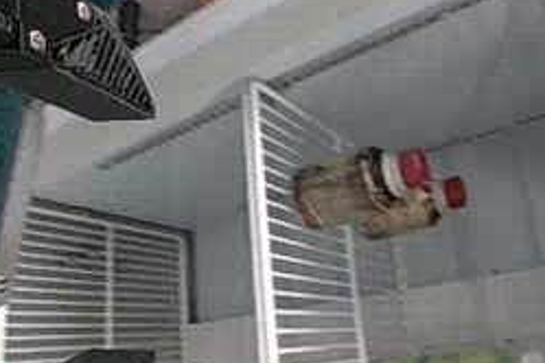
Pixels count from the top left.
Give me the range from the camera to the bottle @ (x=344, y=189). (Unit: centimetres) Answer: 44 centimetres
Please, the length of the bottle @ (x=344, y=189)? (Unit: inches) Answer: 5 inches
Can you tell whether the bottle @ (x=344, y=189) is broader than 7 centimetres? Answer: no
